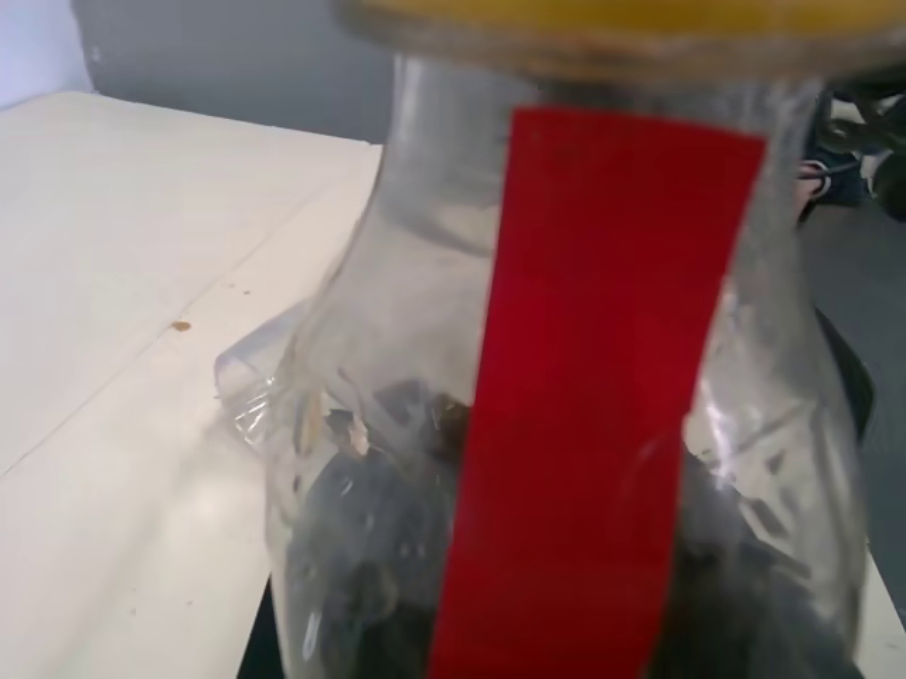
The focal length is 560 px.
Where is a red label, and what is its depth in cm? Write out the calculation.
Pixel: (595, 382)
Edge pixels: (475, 388), (682, 419)
Apparent size = √((682 - 475)² + (419 - 388)²) = 209 px
Physical size ≈ 2.1 cm
Depth = focal length × physical size / apparent size = 560 × 2.1 / 209 = 5.6 cm
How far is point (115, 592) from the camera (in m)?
0.203
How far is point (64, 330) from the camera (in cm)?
32.2
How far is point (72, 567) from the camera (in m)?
0.208
